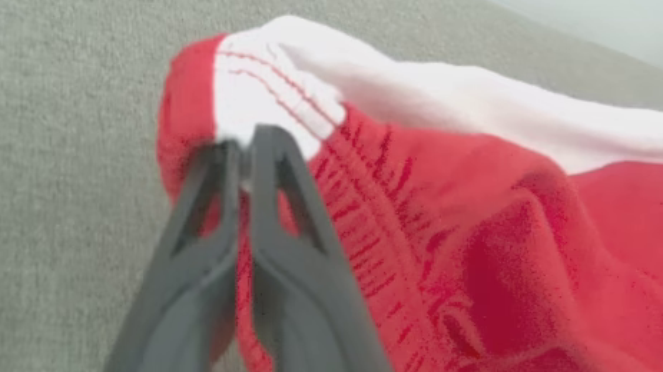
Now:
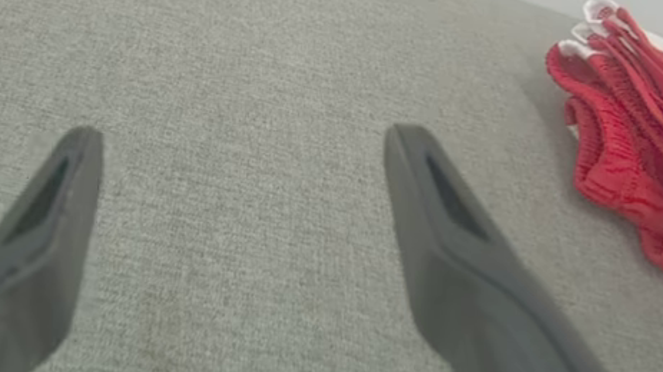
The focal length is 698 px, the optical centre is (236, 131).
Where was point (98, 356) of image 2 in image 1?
out of view
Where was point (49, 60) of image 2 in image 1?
out of view
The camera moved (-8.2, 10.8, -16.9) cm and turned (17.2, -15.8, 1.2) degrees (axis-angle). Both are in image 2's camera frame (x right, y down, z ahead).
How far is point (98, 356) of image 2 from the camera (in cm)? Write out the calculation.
Same point in image 1: out of view, so can't triangulate
Depth ~ 19.0 cm
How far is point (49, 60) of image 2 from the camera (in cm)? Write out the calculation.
Same point in image 1: out of view, so can't triangulate
Depth ~ 26.2 cm
